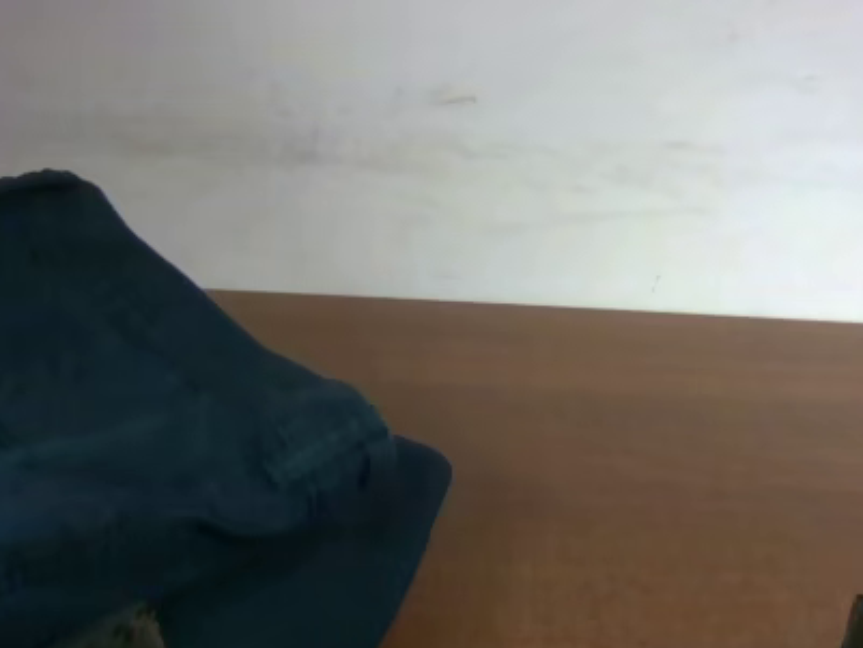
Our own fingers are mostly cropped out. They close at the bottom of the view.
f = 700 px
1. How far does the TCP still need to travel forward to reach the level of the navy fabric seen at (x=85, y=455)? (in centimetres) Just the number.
9.0
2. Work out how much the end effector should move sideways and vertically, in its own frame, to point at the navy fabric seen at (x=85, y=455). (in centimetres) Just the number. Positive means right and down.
[-11.5, 2.7]
